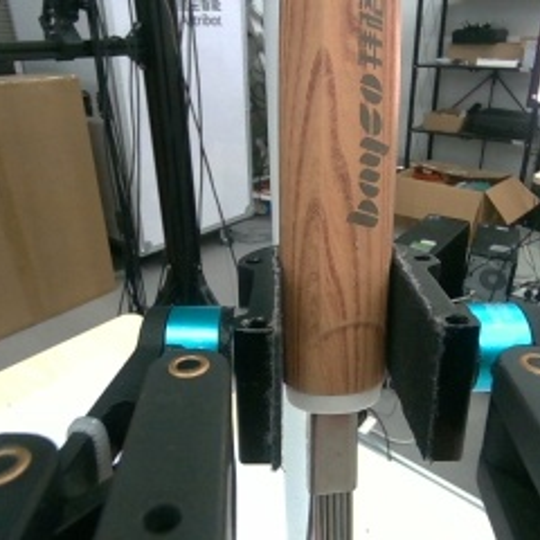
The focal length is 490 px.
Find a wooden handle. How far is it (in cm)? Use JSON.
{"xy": [338, 32], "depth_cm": 8.5}
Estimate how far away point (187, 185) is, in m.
1.35
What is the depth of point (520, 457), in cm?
6.8
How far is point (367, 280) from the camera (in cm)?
9.4
